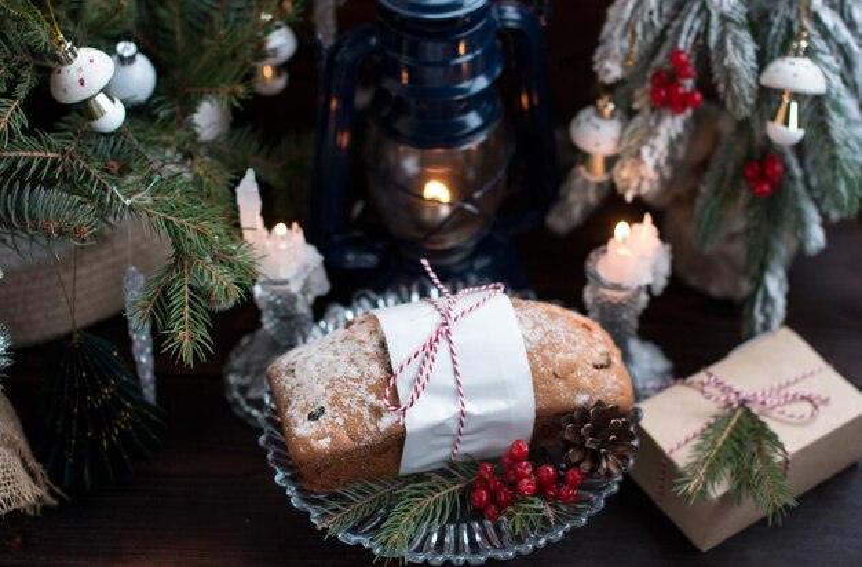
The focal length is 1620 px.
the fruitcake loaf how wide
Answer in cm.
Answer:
About 10.6 cm.
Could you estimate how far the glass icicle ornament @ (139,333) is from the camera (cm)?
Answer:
About 114.2 cm.
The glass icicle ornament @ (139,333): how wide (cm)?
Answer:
About 1.6 cm.
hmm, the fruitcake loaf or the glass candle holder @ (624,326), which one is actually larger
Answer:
The fruitcake loaf.
